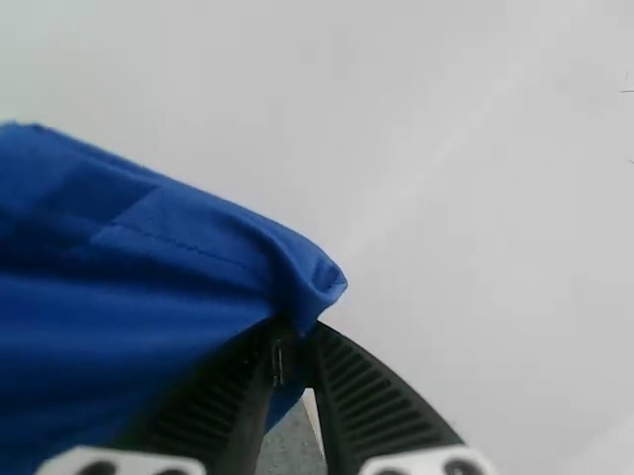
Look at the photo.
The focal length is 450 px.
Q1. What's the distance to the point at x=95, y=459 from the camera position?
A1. 6.9 cm.

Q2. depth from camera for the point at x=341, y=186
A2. 65.4 cm.

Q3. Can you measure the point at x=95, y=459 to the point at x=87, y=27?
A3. 49.5 cm.

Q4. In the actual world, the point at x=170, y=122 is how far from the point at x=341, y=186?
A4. 24.7 cm.

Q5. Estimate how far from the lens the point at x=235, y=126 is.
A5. 56.5 cm.

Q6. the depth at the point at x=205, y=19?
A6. 48.8 cm.

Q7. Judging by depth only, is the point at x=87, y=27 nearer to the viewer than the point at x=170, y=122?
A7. Yes.

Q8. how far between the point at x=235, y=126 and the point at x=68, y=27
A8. 19.8 cm.

